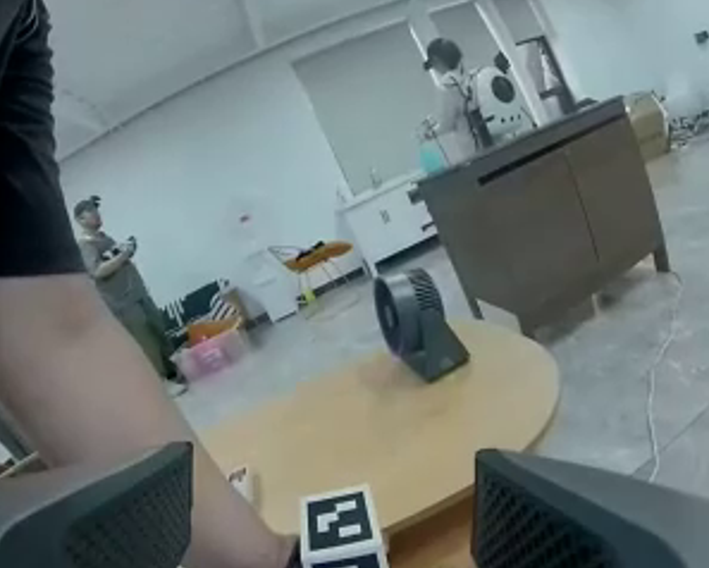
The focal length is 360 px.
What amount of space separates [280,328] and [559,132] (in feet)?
8.947

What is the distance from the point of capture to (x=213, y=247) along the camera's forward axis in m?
3.602

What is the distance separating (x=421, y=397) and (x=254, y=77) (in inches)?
153.40

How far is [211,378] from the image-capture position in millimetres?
2699

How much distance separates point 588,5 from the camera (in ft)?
11.730

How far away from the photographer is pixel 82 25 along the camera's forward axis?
72.31 inches

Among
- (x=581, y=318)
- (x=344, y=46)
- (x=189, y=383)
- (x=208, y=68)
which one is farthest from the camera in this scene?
(x=344, y=46)

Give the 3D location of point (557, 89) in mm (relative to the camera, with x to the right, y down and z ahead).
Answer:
(2669, -2496, 4052)

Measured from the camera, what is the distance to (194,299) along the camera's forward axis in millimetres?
3625

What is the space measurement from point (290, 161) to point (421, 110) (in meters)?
1.594

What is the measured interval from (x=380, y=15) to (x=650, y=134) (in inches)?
123.01

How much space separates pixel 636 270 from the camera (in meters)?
1.426

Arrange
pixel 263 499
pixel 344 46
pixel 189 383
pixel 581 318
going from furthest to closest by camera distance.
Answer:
1. pixel 344 46
2. pixel 189 383
3. pixel 581 318
4. pixel 263 499

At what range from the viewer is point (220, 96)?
3.389 metres

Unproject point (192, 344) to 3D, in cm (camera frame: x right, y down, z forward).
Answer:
(-137.2, 52.5, 286.8)

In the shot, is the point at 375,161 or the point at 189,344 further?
the point at 375,161

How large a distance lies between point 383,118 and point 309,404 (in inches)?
145.92

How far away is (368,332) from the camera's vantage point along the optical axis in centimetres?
223.6

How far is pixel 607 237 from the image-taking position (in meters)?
1.186

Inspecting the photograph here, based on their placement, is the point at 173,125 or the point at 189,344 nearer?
the point at 189,344

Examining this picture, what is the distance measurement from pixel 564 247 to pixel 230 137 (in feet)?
11.074

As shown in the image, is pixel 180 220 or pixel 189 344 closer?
pixel 189 344

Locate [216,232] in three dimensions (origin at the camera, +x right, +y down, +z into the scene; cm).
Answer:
(-144.4, -53.7, 358.4)
